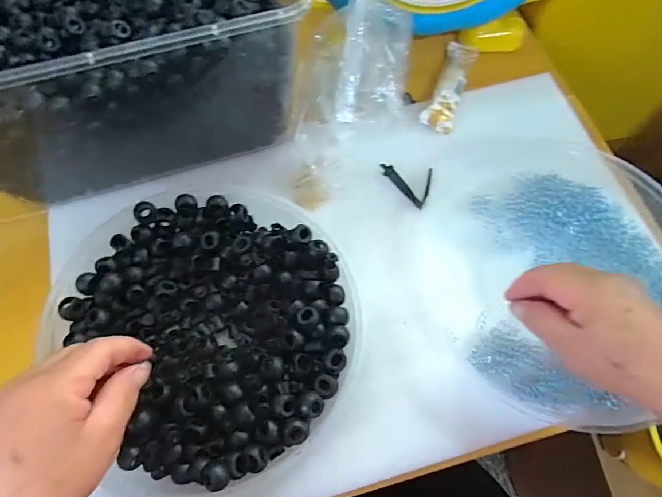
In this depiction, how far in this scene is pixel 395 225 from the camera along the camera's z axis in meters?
0.377

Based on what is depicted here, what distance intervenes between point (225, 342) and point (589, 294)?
0.838ft

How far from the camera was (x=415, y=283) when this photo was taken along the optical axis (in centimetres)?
35.4

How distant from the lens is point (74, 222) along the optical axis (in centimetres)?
36.6

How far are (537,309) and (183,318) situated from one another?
26.2 centimetres

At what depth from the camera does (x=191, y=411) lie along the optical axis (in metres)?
0.283

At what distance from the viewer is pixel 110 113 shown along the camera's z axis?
31.9 cm

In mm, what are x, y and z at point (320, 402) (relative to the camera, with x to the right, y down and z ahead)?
(-7, 104, 279)

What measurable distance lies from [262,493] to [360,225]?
234 millimetres

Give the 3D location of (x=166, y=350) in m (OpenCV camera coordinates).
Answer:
(-0.124, 0.077, 0.310)

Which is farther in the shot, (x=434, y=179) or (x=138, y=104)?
(x=434, y=179)

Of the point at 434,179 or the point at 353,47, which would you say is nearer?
the point at 353,47

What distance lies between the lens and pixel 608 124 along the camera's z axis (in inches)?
33.75

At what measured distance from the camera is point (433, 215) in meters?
0.382

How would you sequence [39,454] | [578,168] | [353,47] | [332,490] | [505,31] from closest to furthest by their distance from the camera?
1. [39,454]
2. [332,490]
3. [353,47]
4. [578,168]
5. [505,31]

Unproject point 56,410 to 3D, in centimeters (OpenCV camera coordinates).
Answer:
(-13.5, 8.0, 20.0)

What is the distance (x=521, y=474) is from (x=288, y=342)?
0.711 m

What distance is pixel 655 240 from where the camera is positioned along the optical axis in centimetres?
38.5

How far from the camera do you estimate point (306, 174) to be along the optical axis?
399mm

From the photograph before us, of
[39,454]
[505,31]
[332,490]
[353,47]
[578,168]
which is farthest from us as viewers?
[505,31]

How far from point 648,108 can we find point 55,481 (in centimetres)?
96.5

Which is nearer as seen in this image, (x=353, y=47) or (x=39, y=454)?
(x=39, y=454)

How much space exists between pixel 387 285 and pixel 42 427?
25.3 cm
